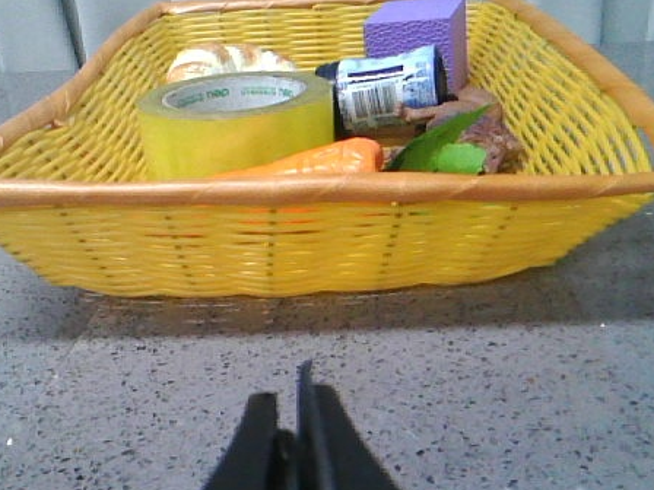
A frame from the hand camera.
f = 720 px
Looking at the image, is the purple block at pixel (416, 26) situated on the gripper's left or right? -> right
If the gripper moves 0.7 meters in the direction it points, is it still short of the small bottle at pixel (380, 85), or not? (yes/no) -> no
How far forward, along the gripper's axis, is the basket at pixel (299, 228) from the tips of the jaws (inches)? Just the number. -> 6
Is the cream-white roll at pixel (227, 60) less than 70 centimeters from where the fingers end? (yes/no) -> yes
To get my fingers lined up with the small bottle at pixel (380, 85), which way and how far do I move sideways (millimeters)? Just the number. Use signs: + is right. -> 55
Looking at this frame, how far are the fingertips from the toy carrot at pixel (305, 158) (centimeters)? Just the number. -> 23
